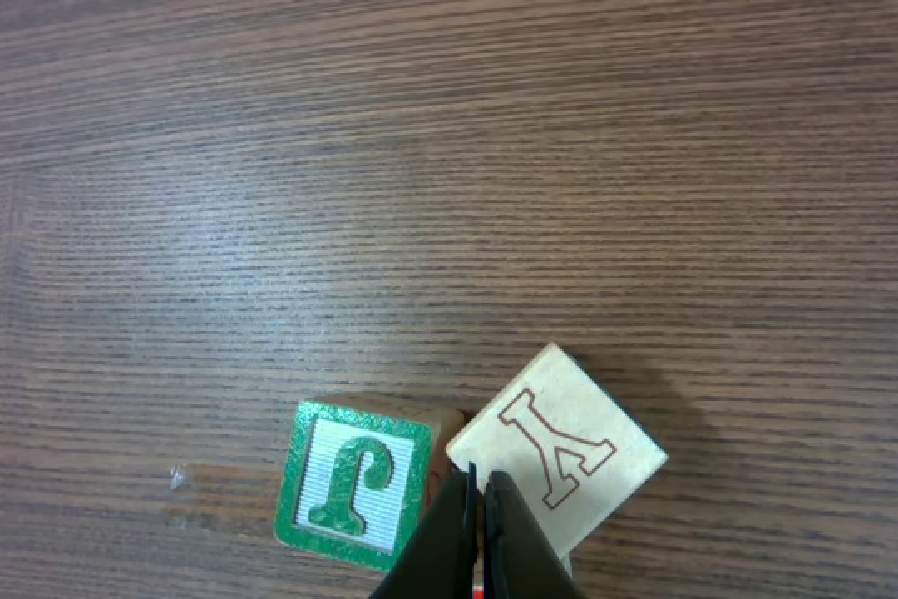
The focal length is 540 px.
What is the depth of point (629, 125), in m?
0.134
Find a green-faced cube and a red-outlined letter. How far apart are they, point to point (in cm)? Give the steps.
Green-faced cube: at (360, 451), depth ≈ 10.8 cm
Red-outlined letter: at (556, 443), depth ≈ 9.9 cm
Difference across the image ≈ 3.8 cm
Depth difference = 10.8 − 9.9 = 0.9 cm
Straight-line distance = √(difference across the image² + depth difference²) = √(3.8² + 0.9²) = 3.9 cm
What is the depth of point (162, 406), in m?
0.152
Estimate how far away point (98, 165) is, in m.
0.165
